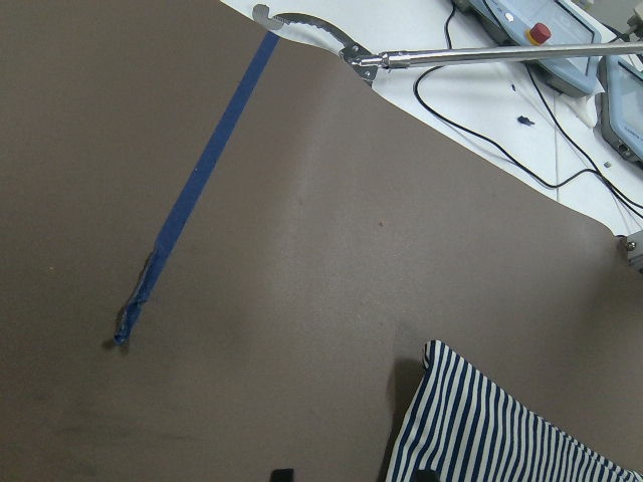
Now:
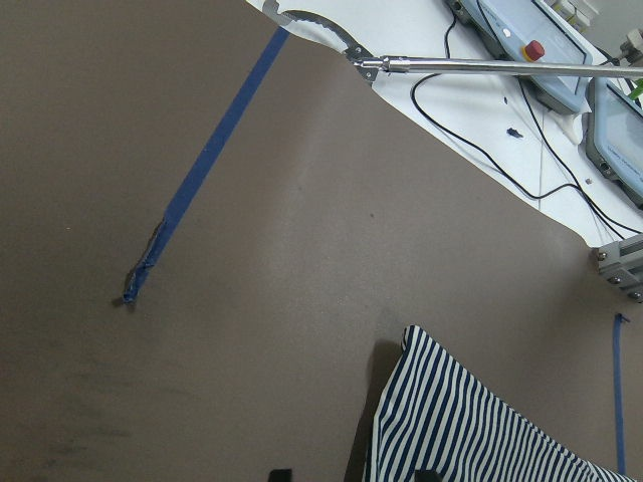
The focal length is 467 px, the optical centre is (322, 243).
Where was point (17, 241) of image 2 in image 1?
out of view
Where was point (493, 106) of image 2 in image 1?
[501, 95]
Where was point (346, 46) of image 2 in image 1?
[342, 46]
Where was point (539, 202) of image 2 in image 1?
[556, 191]
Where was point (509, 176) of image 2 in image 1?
[524, 166]
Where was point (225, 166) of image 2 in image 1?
[218, 185]
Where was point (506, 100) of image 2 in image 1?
[514, 88]
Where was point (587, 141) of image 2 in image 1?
[602, 122]
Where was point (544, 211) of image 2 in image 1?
[563, 201]
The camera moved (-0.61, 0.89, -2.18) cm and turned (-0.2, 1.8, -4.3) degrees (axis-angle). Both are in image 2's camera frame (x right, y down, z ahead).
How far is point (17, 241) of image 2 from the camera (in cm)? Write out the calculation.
Same point in image 1: out of view, so can't triangulate
Depth ≈ 22.6 cm
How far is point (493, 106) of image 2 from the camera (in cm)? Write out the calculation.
Same point in image 1: (501, 95)
Lens distortion: small
Without the rotation = (501, 95) rotated by (0.2, -1.8, 4.3) degrees = (495, 108)
Shift in x = 495 - 493 = 2 px, too small to triangulate
Depth ≈ 68.8 cm
